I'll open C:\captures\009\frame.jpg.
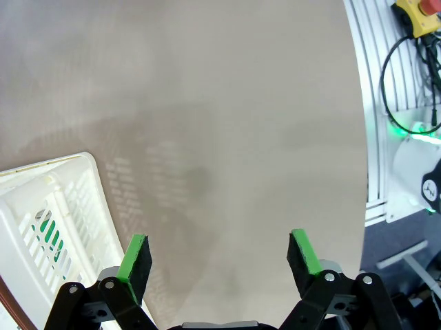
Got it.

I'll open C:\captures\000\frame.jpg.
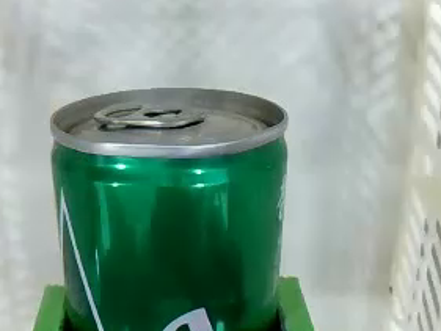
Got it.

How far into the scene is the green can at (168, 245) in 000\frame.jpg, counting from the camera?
108 millimetres.
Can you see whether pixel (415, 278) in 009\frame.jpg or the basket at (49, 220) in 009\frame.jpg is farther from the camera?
Pixel (415, 278) in 009\frame.jpg.
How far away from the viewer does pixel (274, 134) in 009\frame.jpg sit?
281 millimetres.
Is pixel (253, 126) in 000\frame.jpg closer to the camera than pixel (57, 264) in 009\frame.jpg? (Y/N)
Y.
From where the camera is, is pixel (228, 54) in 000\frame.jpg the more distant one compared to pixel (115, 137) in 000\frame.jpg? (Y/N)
Y.
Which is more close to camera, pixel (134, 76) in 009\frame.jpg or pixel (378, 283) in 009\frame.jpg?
Pixel (378, 283) in 009\frame.jpg.
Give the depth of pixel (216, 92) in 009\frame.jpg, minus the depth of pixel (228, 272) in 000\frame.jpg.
155 millimetres.
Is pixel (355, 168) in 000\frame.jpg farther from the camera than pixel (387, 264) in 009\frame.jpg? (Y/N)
N.
